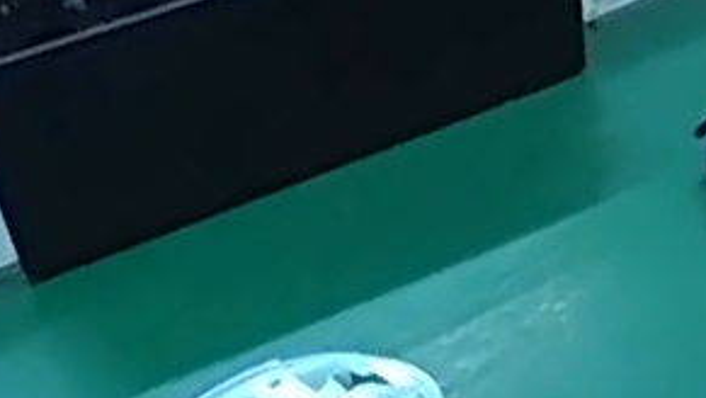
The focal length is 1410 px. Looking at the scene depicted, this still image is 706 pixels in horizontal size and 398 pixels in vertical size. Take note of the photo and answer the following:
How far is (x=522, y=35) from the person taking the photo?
0.52m

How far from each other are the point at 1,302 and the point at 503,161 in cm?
18.8

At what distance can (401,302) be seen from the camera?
48.3cm

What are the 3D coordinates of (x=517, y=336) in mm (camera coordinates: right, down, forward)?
(52, 43, 446)

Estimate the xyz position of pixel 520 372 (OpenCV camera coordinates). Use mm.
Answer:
(51, 53, 434)

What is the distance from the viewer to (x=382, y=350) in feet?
1.51

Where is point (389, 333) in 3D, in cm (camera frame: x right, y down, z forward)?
(1.2, 4.4, 46.8)

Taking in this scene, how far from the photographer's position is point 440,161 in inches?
21.06

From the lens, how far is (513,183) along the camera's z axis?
1.744ft

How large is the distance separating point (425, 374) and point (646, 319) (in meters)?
0.07

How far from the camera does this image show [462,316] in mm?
461

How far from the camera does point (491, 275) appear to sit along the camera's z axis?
0.48 meters

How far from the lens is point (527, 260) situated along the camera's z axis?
0.47m

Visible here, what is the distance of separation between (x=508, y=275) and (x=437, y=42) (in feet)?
0.29

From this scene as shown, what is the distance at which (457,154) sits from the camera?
1.760ft

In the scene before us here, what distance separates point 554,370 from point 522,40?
0.14 m
